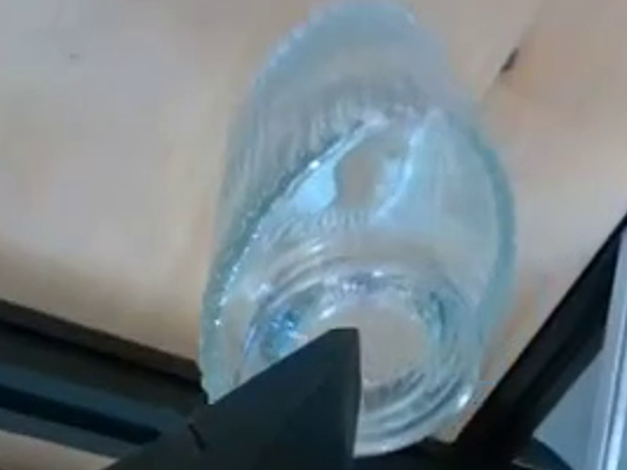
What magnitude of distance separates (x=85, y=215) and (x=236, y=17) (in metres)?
0.059

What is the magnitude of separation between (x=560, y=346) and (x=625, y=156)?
0.183ft

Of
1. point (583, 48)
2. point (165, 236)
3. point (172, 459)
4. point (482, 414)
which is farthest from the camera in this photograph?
point (482, 414)

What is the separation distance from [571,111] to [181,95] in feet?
0.297

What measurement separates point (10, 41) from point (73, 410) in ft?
0.291

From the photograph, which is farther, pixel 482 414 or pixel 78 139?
pixel 482 414

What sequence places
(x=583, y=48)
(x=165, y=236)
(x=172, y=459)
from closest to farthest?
1. (x=172, y=459)
2. (x=583, y=48)
3. (x=165, y=236)

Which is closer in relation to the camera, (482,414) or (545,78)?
(545,78)

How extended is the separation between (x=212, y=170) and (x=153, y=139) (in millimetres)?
14

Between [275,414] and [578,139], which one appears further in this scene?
[578,139]

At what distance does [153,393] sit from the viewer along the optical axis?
0.203 metres

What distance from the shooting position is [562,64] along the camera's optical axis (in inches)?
6.77

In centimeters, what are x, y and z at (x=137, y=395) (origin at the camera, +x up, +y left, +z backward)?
(-4.0, 4.2, -20.0)

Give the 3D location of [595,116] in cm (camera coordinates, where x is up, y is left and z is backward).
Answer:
(2.9, -6.9, -17.9)

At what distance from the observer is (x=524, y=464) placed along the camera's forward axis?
0.699 feet

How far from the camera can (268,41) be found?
16.8cm

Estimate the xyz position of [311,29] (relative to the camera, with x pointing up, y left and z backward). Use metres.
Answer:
(0.044, 0.000, -0.166)

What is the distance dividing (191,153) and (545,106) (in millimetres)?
84

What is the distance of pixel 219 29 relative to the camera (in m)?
0.166

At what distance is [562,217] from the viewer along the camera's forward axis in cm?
19.4

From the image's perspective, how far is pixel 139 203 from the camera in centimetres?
18.7

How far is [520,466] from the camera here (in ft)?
0.700

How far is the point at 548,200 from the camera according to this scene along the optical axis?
0.191 meters
